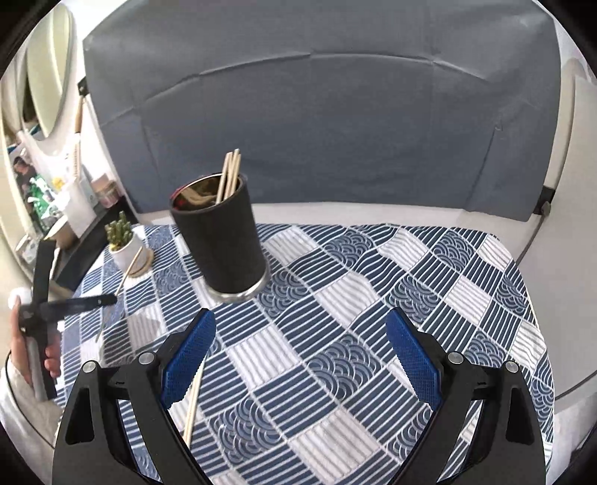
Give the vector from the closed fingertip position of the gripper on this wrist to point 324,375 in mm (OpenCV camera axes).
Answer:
(31, 116, 115)

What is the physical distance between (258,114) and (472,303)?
488mm

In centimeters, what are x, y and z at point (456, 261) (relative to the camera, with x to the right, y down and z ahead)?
(28.7, 2.5, 34.3)

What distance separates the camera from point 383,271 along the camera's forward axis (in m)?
0.347

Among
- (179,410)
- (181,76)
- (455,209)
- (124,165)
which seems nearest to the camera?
(179,410)

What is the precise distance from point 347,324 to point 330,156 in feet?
0.987

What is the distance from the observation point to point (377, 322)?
0.939 ft

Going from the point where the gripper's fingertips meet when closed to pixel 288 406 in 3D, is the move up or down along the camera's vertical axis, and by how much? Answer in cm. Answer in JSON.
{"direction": "down", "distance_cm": 14.5}

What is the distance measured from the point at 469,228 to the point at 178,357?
23.84 inches

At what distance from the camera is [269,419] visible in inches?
8.18

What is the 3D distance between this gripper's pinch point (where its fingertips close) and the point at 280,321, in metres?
0.181

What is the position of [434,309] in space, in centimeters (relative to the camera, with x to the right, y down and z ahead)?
(20.2, 8.9, 28.5)

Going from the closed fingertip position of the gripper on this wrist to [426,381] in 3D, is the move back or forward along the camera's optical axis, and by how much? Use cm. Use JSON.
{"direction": "back", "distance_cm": 6.4}

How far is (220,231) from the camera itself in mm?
258

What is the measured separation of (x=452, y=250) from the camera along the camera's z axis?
353mm

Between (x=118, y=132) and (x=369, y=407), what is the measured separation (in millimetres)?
752

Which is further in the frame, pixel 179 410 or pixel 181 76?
pixel 181 76

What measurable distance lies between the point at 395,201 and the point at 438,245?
5.50 inches

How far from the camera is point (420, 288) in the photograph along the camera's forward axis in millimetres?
313

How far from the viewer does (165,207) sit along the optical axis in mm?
560

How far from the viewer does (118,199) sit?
52.8 centimetres

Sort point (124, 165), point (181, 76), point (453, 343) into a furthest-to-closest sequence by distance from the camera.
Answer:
point (124, 165) → point (181, 76) → point (453, 343)

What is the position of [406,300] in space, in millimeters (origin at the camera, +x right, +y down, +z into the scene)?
(159, 77, 303)

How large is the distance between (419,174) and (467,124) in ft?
0.501

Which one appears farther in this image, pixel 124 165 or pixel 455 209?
pixel 124 165

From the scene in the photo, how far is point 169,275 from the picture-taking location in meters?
0.383
